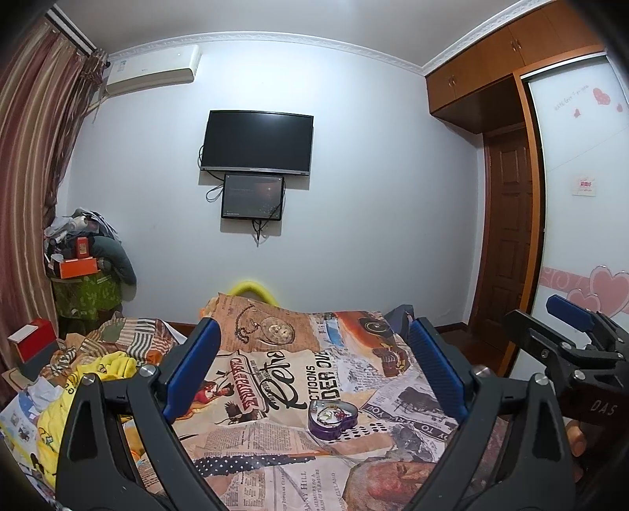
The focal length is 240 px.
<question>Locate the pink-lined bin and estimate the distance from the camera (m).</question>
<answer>I can't see the pink-lined bin here.</answer>
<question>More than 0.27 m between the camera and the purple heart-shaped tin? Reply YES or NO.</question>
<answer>YES</answer>
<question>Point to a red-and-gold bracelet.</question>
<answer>I can't tell, because I don't see any red-and-gold bracelet.</answer>
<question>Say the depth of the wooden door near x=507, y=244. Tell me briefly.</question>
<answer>1.62 m.</answer>
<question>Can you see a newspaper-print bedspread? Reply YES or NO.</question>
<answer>YES</answer>
